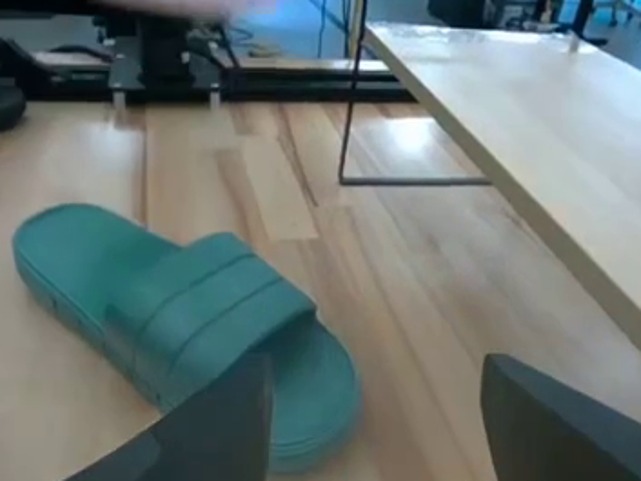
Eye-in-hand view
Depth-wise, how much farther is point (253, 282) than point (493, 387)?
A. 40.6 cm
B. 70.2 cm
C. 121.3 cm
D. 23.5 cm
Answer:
D. 23.5 cm
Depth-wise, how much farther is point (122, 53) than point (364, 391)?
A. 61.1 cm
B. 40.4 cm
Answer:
B. 40.4 cm
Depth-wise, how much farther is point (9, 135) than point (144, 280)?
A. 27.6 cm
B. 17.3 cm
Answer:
A. 27.6 cm
